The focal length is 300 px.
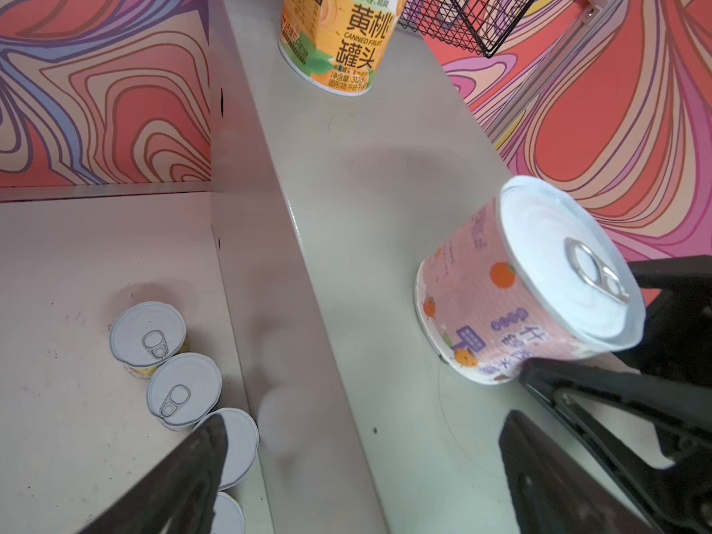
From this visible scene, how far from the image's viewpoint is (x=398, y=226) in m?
0.18

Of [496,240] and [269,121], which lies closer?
[496,240]

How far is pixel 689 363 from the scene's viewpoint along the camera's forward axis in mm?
148

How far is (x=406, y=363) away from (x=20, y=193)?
60.0 cm

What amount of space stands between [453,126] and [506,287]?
197 millimetres

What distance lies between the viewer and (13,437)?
325 millimetres

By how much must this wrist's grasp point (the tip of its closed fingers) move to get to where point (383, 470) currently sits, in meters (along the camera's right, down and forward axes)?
(0.009, 0.023, 0.020)

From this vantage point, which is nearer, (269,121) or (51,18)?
(269,121)

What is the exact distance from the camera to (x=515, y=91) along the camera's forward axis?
0.71 metres

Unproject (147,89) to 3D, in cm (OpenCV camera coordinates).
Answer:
(-28.5, -22.9, 41.4)

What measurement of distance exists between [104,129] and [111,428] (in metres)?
0.38

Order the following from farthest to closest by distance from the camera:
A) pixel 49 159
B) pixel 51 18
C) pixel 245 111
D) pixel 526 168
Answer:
pixel 526 168 > pixel 49 159 > pixel 51 18 > pixel 245 111

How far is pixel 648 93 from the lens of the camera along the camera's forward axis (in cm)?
53.3

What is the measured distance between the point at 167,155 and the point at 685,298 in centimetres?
62.4

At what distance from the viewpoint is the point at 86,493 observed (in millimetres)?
326

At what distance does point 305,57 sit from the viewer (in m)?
0.20

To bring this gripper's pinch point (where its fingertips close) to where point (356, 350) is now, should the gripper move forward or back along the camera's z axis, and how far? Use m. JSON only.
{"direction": "forward", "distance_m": 0.038}

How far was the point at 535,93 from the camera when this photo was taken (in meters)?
0.69

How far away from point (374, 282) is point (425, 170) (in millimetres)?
104

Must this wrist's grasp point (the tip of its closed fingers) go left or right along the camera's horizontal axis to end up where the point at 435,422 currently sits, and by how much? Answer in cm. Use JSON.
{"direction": "right", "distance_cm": 3.4}

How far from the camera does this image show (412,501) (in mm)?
114

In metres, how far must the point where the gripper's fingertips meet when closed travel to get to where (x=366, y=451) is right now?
0.03

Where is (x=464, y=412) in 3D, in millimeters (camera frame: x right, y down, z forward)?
(51, 63, 139)

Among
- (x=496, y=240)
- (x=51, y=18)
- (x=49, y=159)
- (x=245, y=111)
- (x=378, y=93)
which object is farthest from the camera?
(x=49, y=159)

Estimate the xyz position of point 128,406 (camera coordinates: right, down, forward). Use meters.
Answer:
(-0.274, 0.157, 0.370)

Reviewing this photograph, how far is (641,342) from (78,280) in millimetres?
586

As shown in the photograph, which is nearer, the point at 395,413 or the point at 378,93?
the point at 395,413
